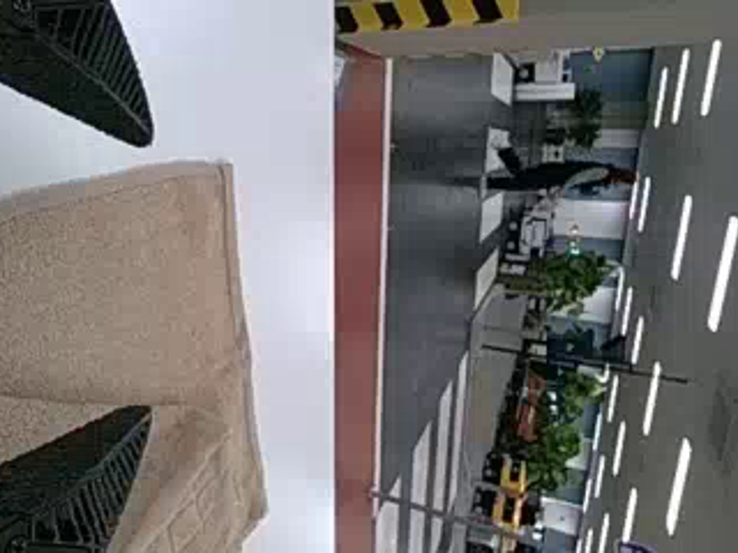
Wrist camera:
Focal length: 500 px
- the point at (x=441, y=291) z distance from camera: 4.95 m
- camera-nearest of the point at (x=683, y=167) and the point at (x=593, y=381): the point at (x=683, y=167)
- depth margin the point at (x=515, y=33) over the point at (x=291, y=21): 1.62 m
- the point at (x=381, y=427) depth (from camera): 3.66 m
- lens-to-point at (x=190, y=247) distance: 0.35 m
